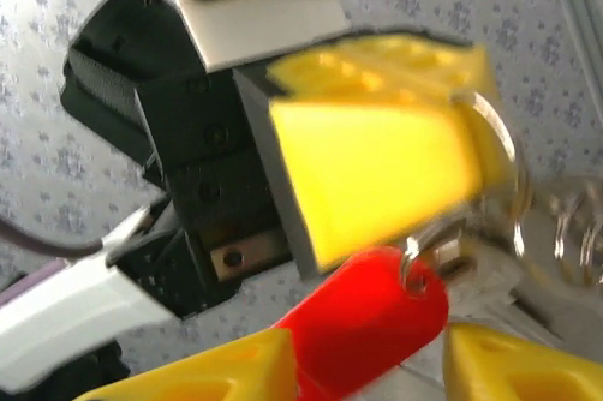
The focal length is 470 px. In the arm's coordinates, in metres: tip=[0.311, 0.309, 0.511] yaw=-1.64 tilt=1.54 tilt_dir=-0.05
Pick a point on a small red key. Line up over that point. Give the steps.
Small red key: at (356, 325)
Where the gripper would land: (368, 347)
Offset right in the image ≈ 0.001 m
Offset up in the image ≈ -0.001 m
Image right, in the arm's axes = (cos(yaw), sin(yaw)) = (cos(-1.64), sin(-1.64)) = (-0.069, -0.998)
Image up, in the arm's axes = (-sin(yaw), cos(yaw)) = (0.998, -0.069)
Move = offset right × image right + offset up × image up = 0.001 × (-0.069, -0.998) + (-0.001) × (0.998, -0.069) = (-0.001, -0.001) m
Target = tip + move = (0.311, 0.309) + (-0.001, -0.001) = (0.310, 0.308) m
Length of the move = √((-0.001)² + (-0.001)²) = 0.001 m
Lined up to begin with (within 0.02 m)? 0.001 < 0.02, so yes
